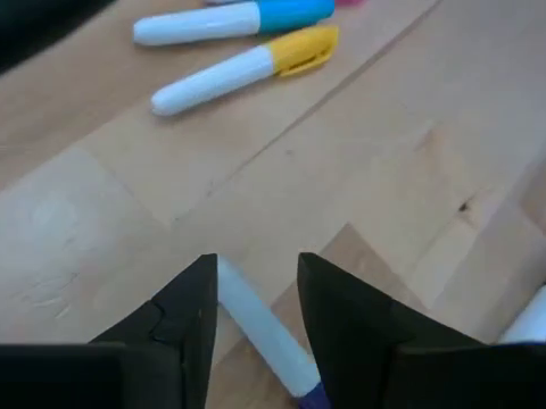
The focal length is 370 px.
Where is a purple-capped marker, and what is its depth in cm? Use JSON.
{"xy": [262, 340], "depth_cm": 11.3}
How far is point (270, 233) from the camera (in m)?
0.13
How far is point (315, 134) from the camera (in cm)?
15.0
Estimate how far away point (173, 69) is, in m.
0.14
